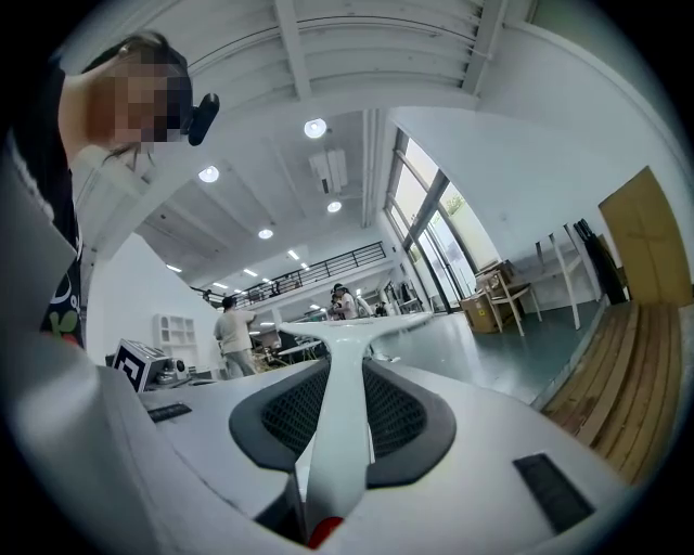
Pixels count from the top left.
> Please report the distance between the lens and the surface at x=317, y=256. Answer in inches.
about 263.8 in
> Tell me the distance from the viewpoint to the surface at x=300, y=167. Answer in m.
about 4.374 m
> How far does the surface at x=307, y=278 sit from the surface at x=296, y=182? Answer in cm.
about 359.3 cm
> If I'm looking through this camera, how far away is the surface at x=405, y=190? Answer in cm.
about 415.1 cm
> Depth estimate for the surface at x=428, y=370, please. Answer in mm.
about 1466 mm
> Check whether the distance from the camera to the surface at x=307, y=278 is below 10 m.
yes
